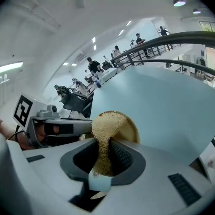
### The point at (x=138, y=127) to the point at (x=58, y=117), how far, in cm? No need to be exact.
31 centimeters

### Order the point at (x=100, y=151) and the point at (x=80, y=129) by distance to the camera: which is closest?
The point at (x=100, y=151)

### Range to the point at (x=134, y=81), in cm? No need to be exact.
55 centimeters

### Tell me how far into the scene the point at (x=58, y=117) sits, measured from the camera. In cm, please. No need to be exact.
15 centimeters

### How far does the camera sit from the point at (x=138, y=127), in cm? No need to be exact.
27 centimeters

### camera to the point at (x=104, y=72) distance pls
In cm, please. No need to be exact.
216 centimeters

